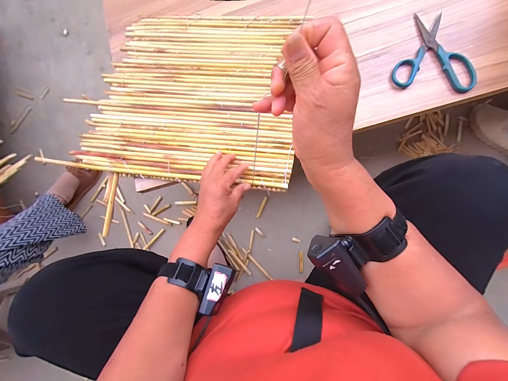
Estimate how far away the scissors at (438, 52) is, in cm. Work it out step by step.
Opposite edges: (390, 75), (476, 75)
Physical span parallel to the image plane ≈ 16.7 cm
Span in the image = 476 - 390 = 86 px
Focal length ≈ 220 px
Depth = focal length * physical span / span in the image = 220 * 16.7 / 86 = 42.7 cm
